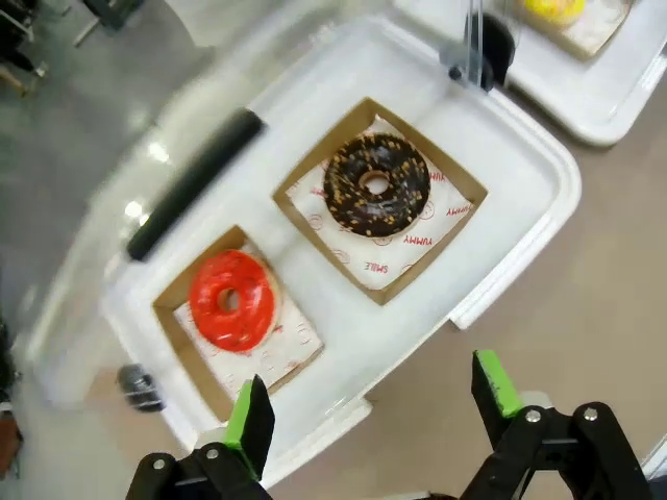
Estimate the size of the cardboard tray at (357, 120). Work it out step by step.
Actual size ≈ 14.6 cm
Opposite edges: (319, 142), (439, 255)
Size in the image = sqrt((439 - 319)^2 + (255 - 142)^2) = 165 px
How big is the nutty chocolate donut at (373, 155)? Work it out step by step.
Actual size ≈ 9.0 cm
Opposite edges: (323, 185), (429, 185)
Size in the image = 429 - 323 = 106 px
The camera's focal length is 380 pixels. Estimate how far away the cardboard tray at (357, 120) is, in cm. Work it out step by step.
Distance = focal length * actual size / size in the image = 380 * 14.6 / 165 = 33.6 cm
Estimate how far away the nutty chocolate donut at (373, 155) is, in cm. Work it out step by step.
Distance = focal length * actual size / size in the image = 380 * 9.0 / 106 = 32.3 cm
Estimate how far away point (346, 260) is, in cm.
33.9
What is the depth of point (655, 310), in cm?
26.2
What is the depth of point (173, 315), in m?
0.364
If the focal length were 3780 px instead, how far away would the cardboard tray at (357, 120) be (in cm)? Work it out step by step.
Distance = focal length * actual size / size in the image = 3780 * 14.6 / 165 = 334.5 cm
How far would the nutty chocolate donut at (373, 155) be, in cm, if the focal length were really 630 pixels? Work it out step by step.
Distance = focal length * actual size / size in the image = 630 * 9.0 / 106 = 53.5 cm
